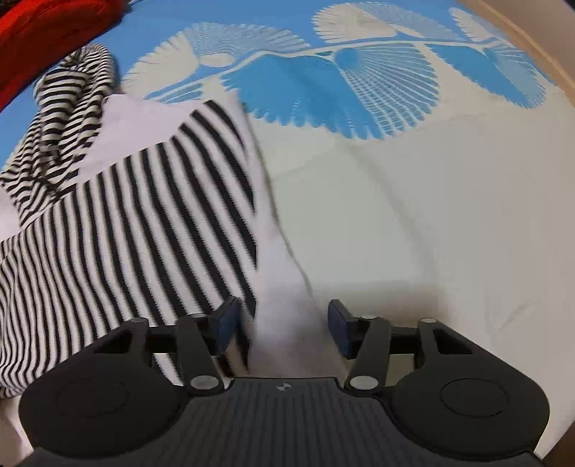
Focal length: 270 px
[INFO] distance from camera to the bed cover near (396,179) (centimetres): 20.0
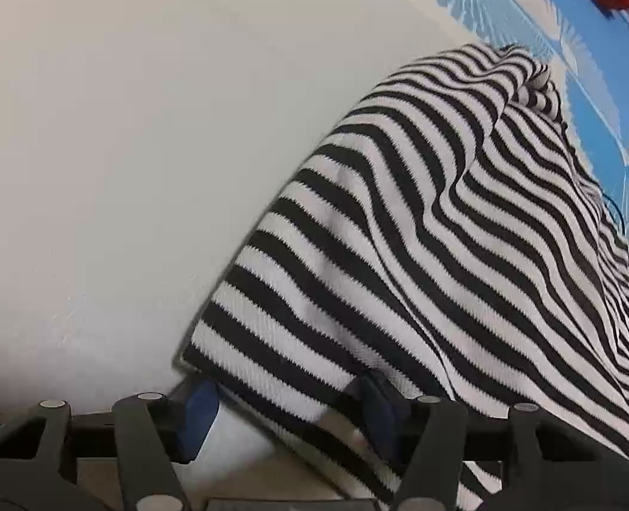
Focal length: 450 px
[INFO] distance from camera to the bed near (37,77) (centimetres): 14.9
